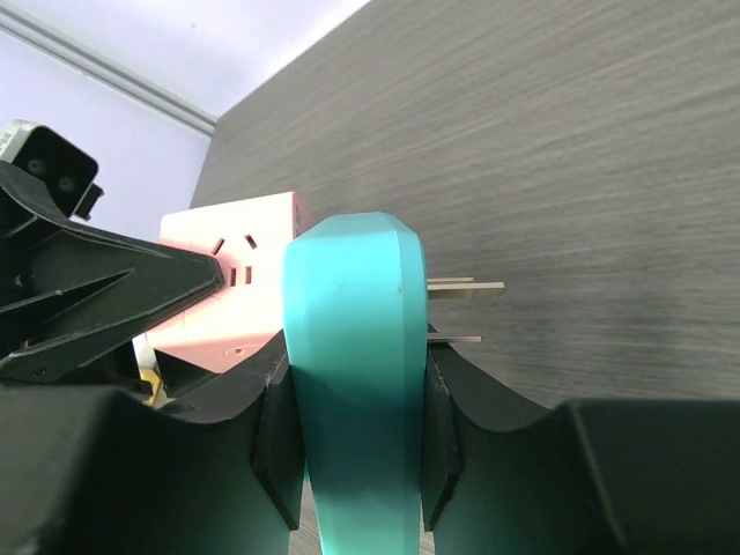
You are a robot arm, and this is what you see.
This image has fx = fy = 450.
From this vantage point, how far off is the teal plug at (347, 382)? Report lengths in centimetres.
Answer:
approximately 9.9 centimetres
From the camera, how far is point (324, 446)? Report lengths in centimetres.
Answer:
approximately 10.7 centimetres
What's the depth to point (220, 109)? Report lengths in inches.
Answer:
approximately 29.6 inches
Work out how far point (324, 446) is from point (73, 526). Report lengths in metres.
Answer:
approximately 0.076 metres
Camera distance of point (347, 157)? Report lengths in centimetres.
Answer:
approximately 39.9 centimetres
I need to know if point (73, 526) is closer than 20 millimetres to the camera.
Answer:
nope
